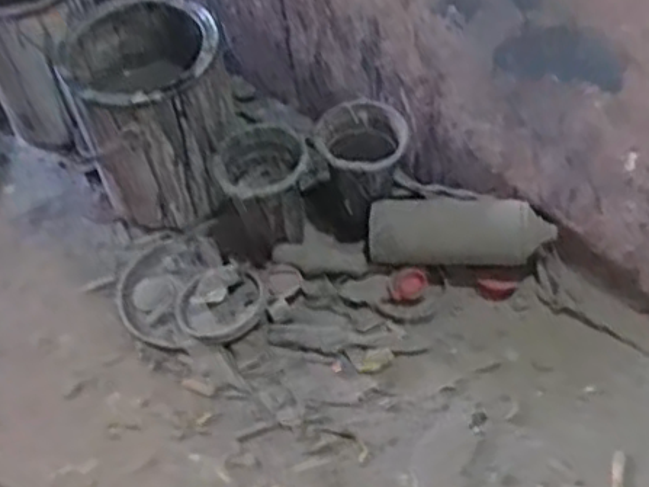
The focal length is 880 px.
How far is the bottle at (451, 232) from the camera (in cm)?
92.1
